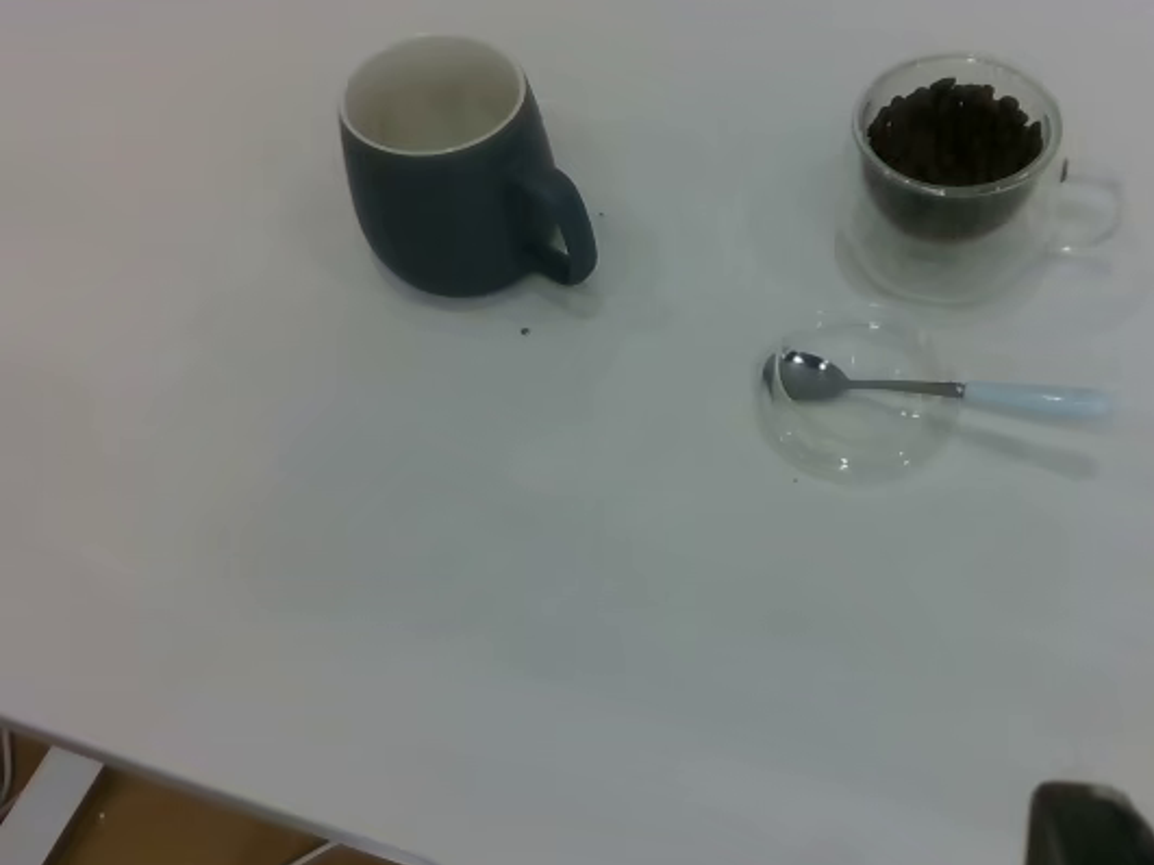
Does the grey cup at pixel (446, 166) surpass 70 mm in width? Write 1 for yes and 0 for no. 1
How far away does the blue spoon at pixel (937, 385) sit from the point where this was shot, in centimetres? 57.5
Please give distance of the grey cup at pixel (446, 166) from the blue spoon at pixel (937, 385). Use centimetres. 22.7
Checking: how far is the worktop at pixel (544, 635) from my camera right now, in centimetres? 52.0
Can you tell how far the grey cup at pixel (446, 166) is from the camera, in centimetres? 54.3
